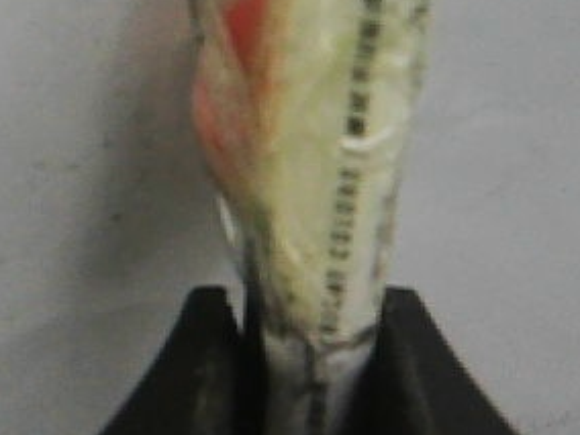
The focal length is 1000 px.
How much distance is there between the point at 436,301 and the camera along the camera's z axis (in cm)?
15.8

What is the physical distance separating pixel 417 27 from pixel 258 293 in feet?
0.096

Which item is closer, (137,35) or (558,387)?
(137,35)

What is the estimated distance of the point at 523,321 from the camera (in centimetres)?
17.3

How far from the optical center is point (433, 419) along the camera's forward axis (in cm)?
8.8

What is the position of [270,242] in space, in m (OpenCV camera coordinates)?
(-0.002, 0.002, 0.094)

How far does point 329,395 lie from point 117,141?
3.7cm

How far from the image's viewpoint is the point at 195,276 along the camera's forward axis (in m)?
0.129

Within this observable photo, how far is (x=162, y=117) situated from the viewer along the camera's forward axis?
0.375 ft

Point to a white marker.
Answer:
(356,35)

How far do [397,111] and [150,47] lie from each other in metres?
0.033

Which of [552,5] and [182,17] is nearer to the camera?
[182,17]

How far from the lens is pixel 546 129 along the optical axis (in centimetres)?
14.7

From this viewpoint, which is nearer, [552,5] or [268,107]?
[268,107]

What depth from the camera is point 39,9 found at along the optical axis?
0.100 m

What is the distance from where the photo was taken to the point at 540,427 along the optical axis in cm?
19.4

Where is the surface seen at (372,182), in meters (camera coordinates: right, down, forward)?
(0.007, -0.003, 0.091)

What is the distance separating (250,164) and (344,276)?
0.014m
